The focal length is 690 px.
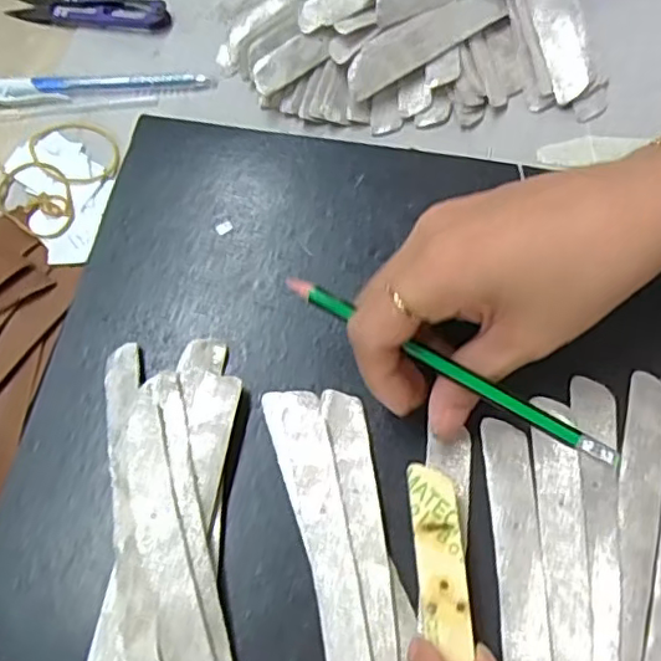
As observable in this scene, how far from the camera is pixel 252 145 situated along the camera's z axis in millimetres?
357

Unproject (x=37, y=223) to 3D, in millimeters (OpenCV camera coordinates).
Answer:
(-150, -55, 356)

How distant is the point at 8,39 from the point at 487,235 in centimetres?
33.5

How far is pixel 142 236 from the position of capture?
341 mm

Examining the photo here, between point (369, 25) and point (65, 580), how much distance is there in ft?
1.017

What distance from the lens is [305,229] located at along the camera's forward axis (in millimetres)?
340

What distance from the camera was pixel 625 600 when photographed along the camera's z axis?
0.275 m

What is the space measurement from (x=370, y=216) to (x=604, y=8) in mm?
193

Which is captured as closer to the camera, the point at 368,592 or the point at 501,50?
the point at 368,592

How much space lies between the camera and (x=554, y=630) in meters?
0.272

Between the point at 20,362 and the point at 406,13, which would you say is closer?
the point at 20,362

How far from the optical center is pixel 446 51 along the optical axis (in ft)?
1.230

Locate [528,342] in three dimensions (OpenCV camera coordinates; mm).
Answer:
(73, 4, 257)

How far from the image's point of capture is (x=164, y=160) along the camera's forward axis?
35.7 centimetres

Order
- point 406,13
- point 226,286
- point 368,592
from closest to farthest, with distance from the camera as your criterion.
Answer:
1. point 368,592
2. point 226,286
3. point 406,13

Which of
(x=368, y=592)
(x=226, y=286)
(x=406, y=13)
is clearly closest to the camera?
(x=368, y=592)

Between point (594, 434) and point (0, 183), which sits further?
point (0, 183)

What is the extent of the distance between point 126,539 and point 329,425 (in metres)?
0.096

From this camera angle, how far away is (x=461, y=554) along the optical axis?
10.47 inches

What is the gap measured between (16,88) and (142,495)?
25.2cm

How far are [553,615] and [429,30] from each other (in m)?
0.293

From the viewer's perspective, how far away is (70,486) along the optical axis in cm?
29.9

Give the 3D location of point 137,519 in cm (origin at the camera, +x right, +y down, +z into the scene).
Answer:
(-7.8, 7.6, 27.8)
